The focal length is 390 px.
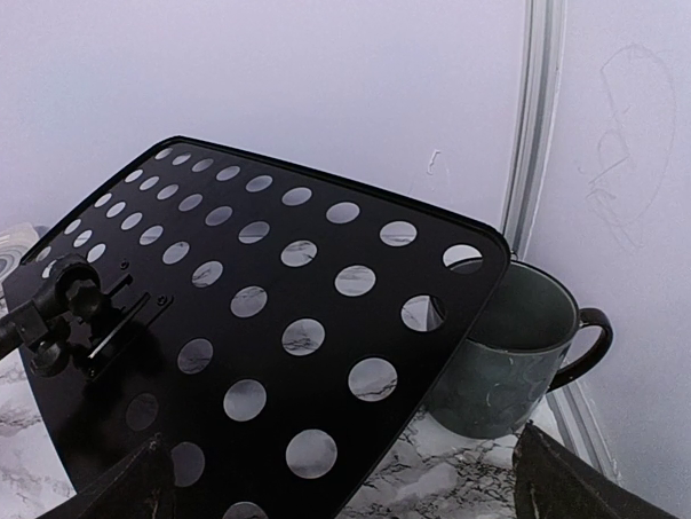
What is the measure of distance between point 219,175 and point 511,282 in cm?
24.5

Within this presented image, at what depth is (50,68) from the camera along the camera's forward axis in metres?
0.365

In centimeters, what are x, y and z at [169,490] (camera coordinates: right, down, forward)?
(-4.8, 6.3, 8.7)

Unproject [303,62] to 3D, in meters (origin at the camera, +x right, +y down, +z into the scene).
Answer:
(-0.042, -0.203, 0.372)

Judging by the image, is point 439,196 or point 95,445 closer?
point 95,445

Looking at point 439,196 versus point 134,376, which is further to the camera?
point 439,196

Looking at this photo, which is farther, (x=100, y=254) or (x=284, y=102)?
(x=284, y=102)

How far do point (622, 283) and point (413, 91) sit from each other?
0.273m

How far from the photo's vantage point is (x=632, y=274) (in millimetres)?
251

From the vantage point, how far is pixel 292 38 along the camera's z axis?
1.175 feet

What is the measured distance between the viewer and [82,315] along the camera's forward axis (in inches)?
7.78

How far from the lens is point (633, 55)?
217 millimetres

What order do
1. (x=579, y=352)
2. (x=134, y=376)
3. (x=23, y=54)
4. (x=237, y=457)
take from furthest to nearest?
1. (x=23, y=54)
2. (x=579, y=352)
3. (x=134, y=376)
4. (x=237, y=457)

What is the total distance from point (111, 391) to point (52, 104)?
427 millimetres

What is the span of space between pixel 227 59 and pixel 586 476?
1.439 feet

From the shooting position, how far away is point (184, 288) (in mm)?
230

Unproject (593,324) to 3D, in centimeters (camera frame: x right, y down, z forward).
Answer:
(15.1, 3.9, 20.6)

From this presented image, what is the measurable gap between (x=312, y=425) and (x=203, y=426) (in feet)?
0.175

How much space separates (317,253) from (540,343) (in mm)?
156

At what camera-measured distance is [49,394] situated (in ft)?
0.638

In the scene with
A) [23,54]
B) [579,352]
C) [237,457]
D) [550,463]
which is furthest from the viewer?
[23,54]

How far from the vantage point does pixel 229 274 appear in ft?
0.754

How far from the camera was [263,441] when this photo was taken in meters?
0.155
